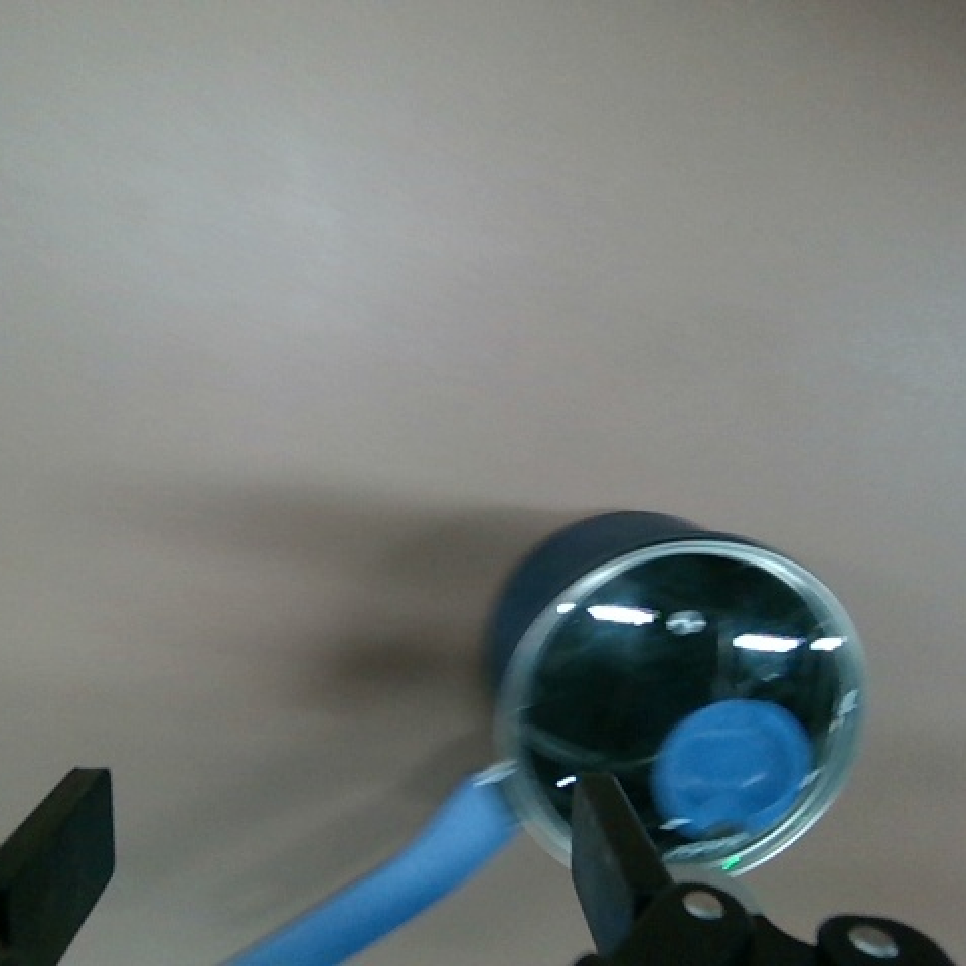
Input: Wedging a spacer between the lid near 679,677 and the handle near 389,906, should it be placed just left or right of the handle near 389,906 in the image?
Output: right
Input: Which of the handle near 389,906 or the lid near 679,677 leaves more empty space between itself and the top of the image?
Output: the handle
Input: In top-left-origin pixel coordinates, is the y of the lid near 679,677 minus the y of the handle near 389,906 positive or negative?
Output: negative
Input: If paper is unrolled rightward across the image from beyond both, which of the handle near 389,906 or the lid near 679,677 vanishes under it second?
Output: the lid
